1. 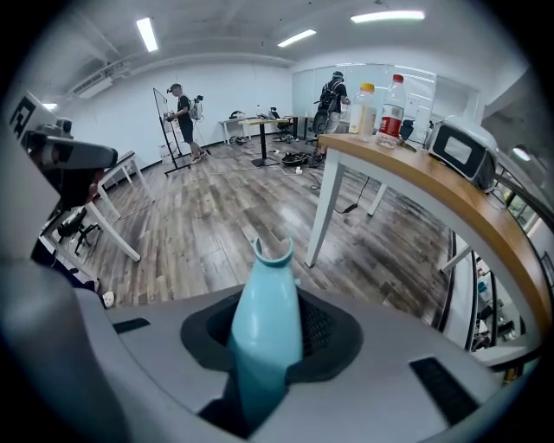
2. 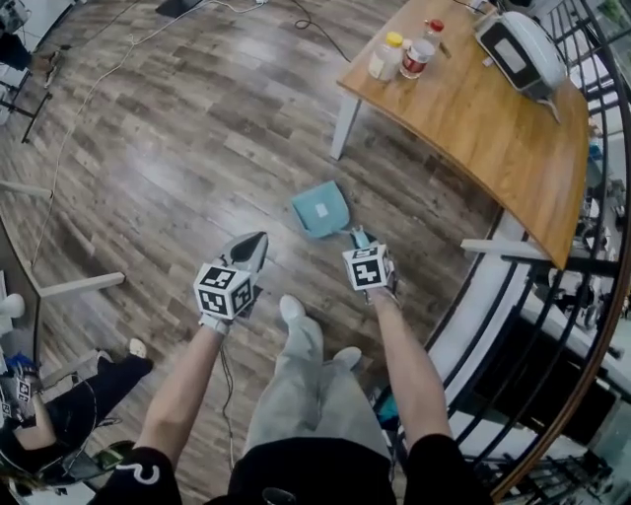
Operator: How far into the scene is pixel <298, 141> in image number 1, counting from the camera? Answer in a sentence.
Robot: It's about 3.63 metres away.
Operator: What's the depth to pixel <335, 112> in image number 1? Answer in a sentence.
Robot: I'd say 1.82 metres.
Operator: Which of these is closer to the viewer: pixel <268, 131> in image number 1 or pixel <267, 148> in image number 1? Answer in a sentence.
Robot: Pixel <267, 148> in image number 1 is nearer.
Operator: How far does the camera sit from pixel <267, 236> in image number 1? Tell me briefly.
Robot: Depth: 1.04 metres.
